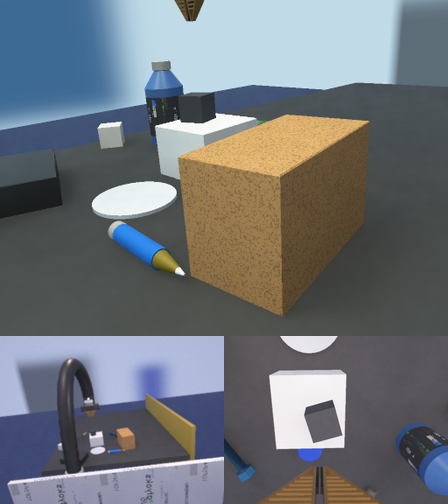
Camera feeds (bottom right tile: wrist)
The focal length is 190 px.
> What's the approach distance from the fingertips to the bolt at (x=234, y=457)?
15.9 centimetres
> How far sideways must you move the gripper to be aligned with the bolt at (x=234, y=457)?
Left: 13.3 centimetres
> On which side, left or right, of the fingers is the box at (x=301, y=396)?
Left
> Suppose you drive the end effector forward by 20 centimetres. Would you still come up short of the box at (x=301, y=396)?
No
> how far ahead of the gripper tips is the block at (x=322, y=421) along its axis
8.4 centimetres
